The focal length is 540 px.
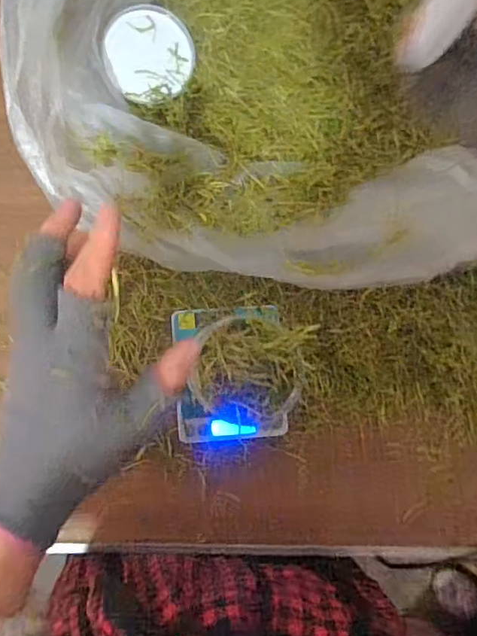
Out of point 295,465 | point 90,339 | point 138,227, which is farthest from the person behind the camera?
point 295,465

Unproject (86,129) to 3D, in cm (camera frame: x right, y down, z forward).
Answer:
(-14.4, -17.9, 50.0)

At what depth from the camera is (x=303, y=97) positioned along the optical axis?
0.52 metres

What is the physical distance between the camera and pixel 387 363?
0.54 metres

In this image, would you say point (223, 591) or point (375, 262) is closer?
point (223, 591)

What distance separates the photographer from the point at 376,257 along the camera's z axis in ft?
1.58

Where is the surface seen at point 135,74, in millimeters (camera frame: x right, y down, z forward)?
(-97, -227, 492)

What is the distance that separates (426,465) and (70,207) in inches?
17.21

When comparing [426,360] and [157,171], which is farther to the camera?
[426,360]

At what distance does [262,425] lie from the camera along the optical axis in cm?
52.1

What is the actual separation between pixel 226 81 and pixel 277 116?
0.06 m

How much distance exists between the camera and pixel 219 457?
0.52 m

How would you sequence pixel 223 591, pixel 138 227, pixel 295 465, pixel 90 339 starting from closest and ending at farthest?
pixel 90 339 → pixel 223 591 → pixel 138 227 → pixel 295 465

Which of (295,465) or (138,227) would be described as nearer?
(138,227)

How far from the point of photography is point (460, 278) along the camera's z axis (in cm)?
56.8

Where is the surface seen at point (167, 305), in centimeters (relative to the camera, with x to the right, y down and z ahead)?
(-7.0, -1.3, 52.3)

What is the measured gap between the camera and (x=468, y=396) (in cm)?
55.8

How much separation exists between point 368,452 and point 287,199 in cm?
26.4

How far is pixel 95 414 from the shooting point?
26.6 cm

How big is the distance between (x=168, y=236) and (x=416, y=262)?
0.723ft

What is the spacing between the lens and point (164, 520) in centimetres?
51.3

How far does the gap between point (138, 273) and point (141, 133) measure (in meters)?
0.13

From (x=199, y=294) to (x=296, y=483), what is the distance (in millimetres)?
208
